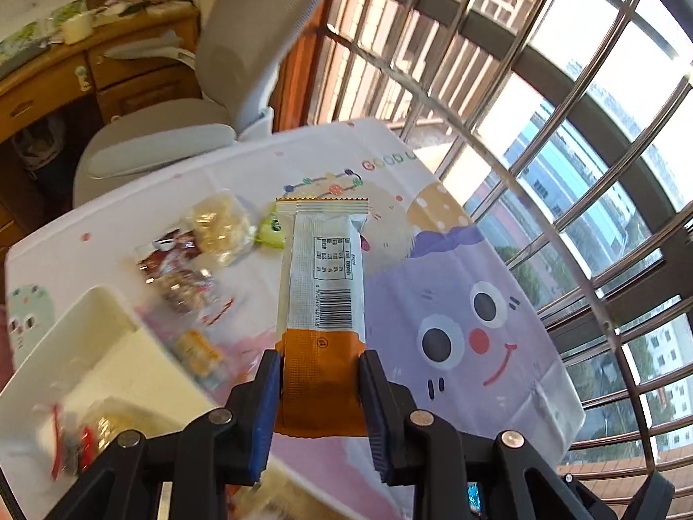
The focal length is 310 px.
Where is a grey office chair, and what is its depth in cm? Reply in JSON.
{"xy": [228, 69], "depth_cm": 55.0}
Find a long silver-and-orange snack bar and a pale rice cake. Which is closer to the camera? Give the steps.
Long silver-and-orange snack bar: at (322, 269), depth ≈ 15.0 cm
Pale rice cake: at (222, 228), depth ≈ 31.5 cm
Compare the depths: 15.0 < 31.5
Closer to the camera: long silver-and-orange snack bar
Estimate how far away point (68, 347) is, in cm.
21.1
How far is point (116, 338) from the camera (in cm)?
26.7
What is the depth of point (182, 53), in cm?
64.3
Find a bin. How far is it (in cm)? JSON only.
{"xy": [83, 323], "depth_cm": 21.5}
